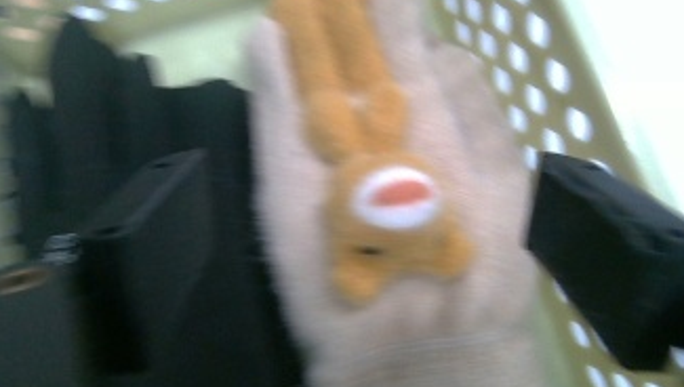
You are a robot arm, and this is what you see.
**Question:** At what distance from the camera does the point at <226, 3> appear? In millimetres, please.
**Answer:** 206

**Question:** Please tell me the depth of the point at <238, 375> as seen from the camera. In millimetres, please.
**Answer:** 143

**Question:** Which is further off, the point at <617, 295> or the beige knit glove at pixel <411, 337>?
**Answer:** beige knit glove at pixel <411, 337>

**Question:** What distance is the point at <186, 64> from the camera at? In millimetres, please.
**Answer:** 204

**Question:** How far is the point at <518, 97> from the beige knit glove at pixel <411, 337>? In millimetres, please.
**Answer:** 85

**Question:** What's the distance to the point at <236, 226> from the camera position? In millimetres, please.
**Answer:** 157

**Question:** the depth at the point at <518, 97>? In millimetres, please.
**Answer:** 150

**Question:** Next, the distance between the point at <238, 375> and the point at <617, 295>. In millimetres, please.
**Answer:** 111

